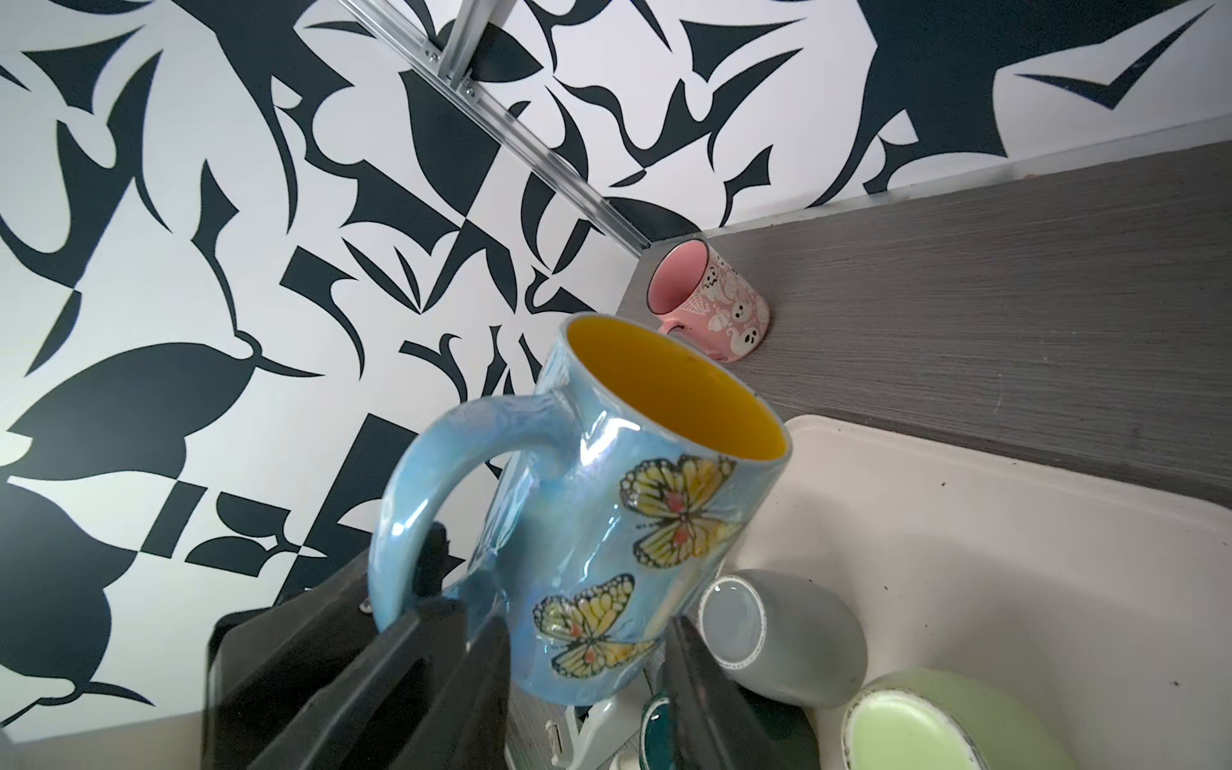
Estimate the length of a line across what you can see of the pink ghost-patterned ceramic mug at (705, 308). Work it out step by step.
Actual span ≈ 13.7 cm
Edges: (659, 264), (750, 351)
Span in the image = √((750 − 659)² + (351 − 264)²) = 126 px
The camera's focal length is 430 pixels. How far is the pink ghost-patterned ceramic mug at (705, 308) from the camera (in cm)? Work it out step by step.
Depth = focal length × actual span / span in the image = 430 × 13.7 / 126 = 46.8 cm
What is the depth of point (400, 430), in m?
0.688
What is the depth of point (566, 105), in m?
0.596
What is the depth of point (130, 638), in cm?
56.0
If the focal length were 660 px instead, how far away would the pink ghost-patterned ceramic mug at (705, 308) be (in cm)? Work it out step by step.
Depth = focal length × actual span / span in the image = 660 × 13.7 / 126 = 71.8 cm
